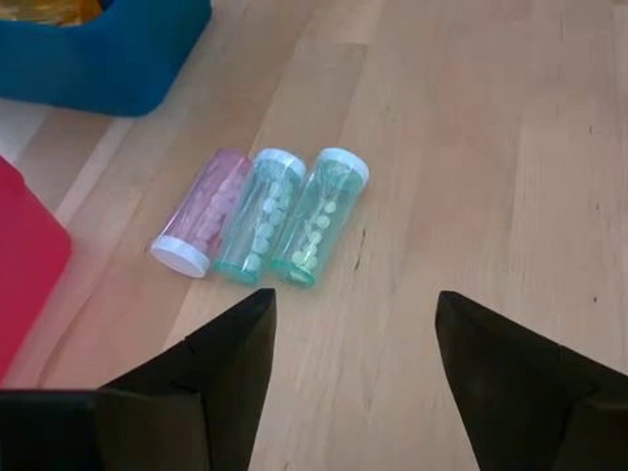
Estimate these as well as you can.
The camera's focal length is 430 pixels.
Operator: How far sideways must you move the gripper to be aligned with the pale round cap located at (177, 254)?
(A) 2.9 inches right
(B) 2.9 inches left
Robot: B
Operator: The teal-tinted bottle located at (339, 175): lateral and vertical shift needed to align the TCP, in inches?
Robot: 0.0 inches left / 0.6 inches up
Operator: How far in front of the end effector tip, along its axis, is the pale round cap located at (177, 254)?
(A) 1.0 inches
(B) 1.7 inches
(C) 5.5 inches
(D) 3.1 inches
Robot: D
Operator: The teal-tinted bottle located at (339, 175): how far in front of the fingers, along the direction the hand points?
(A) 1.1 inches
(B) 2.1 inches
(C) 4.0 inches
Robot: C
